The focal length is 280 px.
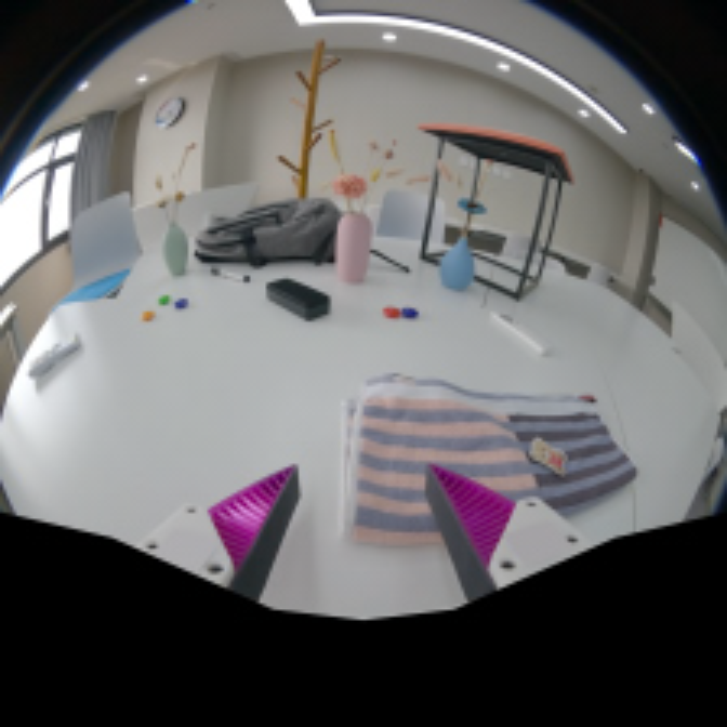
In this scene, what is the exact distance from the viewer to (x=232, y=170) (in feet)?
6.899

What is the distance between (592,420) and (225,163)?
3194 millimetres

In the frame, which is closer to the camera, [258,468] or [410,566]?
[410,566]

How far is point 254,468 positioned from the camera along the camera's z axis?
0.225 m

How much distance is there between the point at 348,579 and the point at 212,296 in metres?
0.544

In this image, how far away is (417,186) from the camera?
7.731 feet

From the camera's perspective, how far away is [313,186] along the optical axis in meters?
2.320

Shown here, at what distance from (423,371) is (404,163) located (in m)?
2.667

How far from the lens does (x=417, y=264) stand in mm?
814

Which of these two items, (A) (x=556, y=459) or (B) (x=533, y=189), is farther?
(B) (x=533, y=189)

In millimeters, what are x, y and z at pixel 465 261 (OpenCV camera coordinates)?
(239, -238, 610)

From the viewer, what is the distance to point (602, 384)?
386 millimetres

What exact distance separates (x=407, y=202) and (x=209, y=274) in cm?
127.9

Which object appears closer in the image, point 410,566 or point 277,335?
point 410,566

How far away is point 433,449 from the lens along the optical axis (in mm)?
253

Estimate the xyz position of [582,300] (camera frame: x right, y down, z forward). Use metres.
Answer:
(0.876, -0.249, 0.863)

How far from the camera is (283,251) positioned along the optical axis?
68.6 cm

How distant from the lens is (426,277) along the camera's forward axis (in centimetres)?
71.4

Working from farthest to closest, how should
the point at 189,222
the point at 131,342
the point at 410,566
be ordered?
the point at 189,222, the point at 131,342, the point at 410,566

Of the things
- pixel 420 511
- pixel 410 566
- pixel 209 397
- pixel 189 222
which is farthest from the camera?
pixel 189 222

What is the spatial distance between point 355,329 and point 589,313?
86.2cm

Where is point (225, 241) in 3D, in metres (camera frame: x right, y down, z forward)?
(-0.368, -0.321, 0.643)

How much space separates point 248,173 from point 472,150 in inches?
94.34
